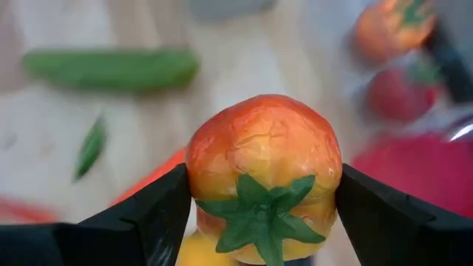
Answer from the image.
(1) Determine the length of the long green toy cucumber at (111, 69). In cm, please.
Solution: Looks like 15.8 cm.
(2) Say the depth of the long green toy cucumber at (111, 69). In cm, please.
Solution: Its depth is about 23.0 cm.
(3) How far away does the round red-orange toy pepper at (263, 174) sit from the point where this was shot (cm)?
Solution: Somewhere near 8.6 cm.
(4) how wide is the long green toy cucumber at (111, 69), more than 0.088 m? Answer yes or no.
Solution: No
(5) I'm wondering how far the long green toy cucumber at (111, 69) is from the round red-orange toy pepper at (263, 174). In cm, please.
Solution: It comes to 20.8 cm.
